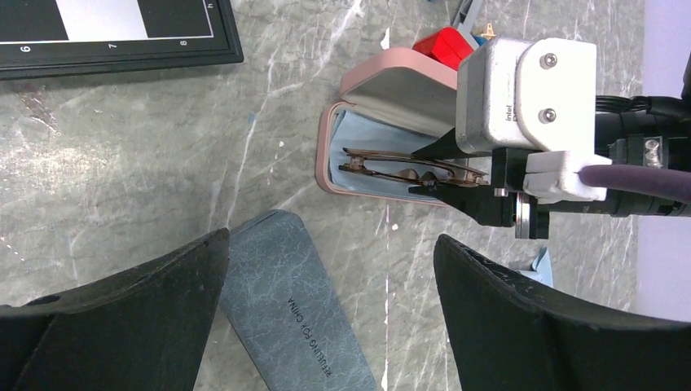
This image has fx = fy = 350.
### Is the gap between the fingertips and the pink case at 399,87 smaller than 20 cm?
yes

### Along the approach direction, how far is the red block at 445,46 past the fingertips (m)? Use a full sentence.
The remaining forward travel before the fingers are even with the red block at 445,46 is 0.212 m.

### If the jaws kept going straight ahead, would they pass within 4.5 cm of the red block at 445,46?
no

